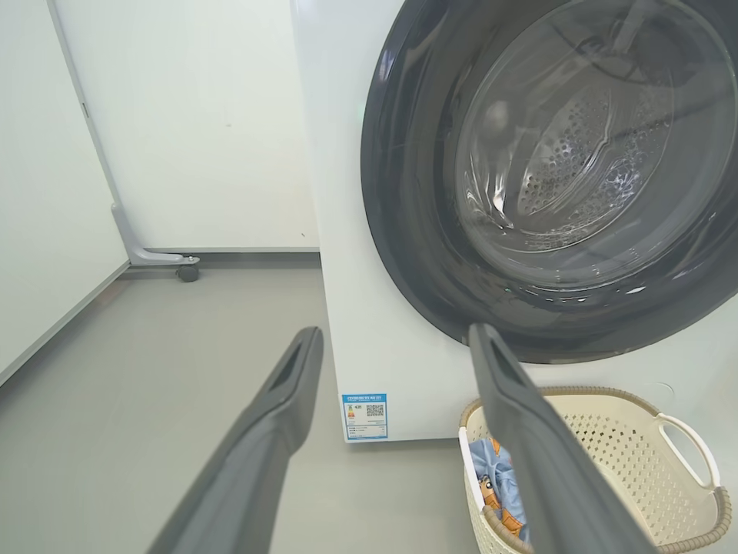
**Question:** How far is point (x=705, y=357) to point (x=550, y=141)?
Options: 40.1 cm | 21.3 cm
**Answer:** 40.1 cm

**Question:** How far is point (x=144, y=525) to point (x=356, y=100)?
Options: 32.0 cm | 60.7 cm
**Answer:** 60.7 cm

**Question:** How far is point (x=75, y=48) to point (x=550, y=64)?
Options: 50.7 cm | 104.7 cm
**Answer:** 104.7 cm

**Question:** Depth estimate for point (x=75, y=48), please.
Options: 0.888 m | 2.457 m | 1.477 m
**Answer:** 0.888 m

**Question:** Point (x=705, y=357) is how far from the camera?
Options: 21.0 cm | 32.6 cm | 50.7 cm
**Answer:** 50.7 cm

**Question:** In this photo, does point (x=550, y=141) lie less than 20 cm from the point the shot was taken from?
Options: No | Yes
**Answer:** No

